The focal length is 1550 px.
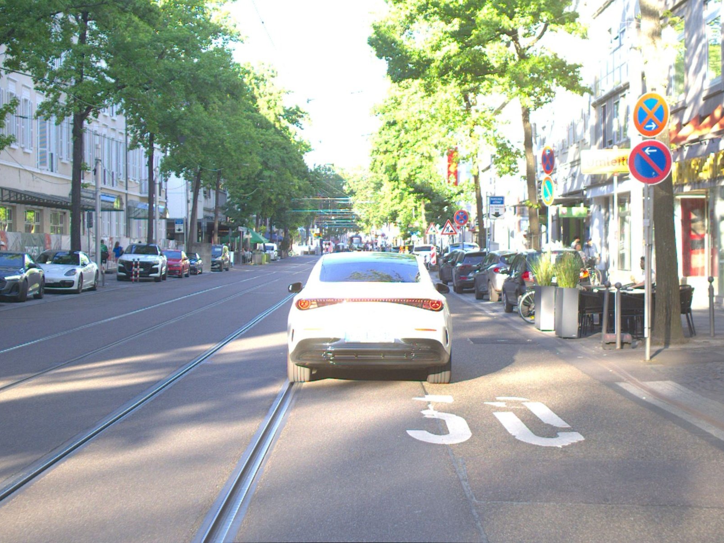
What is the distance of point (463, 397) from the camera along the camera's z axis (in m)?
15.6

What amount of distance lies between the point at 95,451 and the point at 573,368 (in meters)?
8.93

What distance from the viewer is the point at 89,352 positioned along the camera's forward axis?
22.2 meters

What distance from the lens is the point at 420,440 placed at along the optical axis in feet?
39.8

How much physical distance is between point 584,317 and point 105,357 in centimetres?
814

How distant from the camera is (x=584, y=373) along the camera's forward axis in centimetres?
1876

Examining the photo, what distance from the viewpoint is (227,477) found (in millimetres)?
10260

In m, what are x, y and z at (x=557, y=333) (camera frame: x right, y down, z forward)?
(3.29, 1.03, 26.11)

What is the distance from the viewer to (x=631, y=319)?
27796 mm

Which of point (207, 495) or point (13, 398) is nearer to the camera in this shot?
point (207, 495)

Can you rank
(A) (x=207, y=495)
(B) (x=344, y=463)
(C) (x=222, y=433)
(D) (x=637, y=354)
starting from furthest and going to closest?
(D) (x=637, y=354) > (C) (x=222, y=433) > (B) (x=344, y=463) > (A) (x=207, y=495)

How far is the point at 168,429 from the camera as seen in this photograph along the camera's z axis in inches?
512

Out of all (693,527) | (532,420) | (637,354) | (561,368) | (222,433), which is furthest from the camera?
(637,354)

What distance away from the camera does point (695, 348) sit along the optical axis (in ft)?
70.3

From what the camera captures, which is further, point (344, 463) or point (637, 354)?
point (637, 354)

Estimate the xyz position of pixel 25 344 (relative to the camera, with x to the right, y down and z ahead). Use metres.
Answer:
(-5.26, 1.13, 24.19)

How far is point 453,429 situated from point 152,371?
6.69 m

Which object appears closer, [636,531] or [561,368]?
[636,531]

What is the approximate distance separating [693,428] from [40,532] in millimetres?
6749

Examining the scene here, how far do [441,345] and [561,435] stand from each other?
3575 millimetres

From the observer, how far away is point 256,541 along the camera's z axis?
8.10 meters

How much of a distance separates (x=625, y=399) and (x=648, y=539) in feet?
24.9

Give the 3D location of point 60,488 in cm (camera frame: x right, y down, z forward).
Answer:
(-193, 138, 989)
